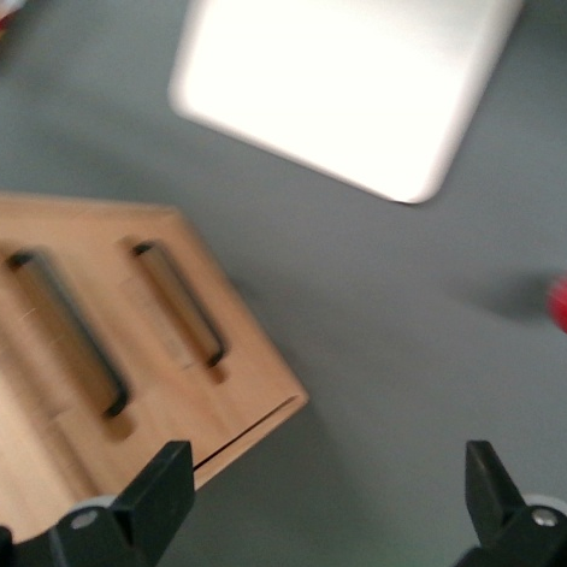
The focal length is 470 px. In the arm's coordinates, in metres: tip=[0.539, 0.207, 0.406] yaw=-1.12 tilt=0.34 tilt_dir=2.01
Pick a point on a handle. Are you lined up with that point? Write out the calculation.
Handle: at (43, 288)
Spot straight below the gripper: (467, 291)
Gap right in the picture ≈ -0.322 m
Gap up in the picture ≈ 0.029 m
Picture right, in the arm's axes = (cos(yaw), sin(yaw)) = (cos(-1.12), sin(-1.12)) = (0.436, -0.900)
Picture up, in the arm's axes = (-sin(yaw), cos(yaw)) = (0.900, 0.436)
Move = gap right * picture right + gap up * picture up = -0.322 * (0.436, -0.900) + 0.029 * (0.900, 0.436) = (-0.114, 0.302) m
Target = tip + move = (0.539, 0.207) + (-0.114, 0.302) = (0.425, 0.509) m
Distance to move = sqrt((-0.114)^2 + 0.302^2) = 0.323 m
Lined up (within 0.02 m)? 0.323 >= 0.02, so no
